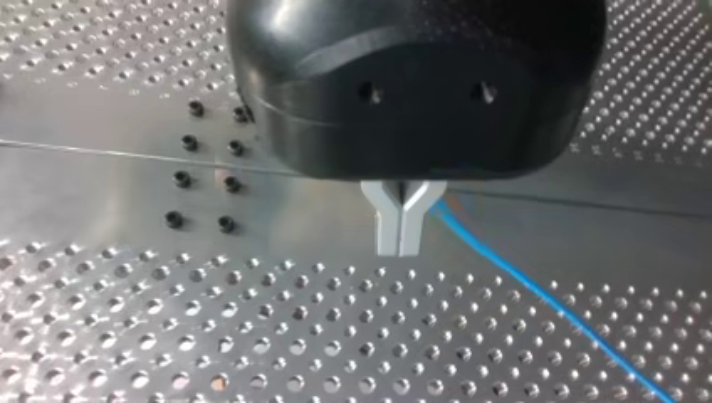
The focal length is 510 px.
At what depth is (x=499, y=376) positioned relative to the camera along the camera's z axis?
0.305m

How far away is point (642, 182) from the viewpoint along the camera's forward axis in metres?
0.416

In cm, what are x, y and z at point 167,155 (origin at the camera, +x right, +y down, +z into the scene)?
(-12.7, -4.1, 33.4)

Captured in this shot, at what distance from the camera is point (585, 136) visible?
0.429m

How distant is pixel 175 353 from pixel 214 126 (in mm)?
158

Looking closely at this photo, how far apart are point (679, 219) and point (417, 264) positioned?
227 millimetres

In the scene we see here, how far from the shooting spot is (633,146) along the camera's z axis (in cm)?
43.5

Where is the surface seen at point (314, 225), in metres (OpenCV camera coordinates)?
(-0.031, 0.005, 0.331)

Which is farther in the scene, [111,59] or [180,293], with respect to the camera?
[111,59]

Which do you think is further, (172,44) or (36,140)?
(172,44)

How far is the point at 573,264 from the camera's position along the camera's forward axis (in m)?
0.359

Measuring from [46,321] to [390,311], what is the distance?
0.188 meters

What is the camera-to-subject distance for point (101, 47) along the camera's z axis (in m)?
0.368

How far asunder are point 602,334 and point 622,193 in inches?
4.93

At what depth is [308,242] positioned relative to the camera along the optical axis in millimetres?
324

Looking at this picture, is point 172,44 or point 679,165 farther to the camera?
point 679,165

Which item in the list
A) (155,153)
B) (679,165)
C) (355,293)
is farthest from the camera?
(679,165)

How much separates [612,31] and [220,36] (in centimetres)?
38.5

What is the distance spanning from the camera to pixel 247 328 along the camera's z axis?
0.953 ft

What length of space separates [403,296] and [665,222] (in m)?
0.230

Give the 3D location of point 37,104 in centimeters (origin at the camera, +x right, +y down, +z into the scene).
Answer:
(-21.1, -7.3, 33.3)

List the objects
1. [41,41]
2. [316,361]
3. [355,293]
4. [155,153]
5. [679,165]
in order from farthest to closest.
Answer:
[679,165], [41,41], [155,153], [355,293], [316,361]

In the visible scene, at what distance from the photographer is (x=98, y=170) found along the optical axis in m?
0.318
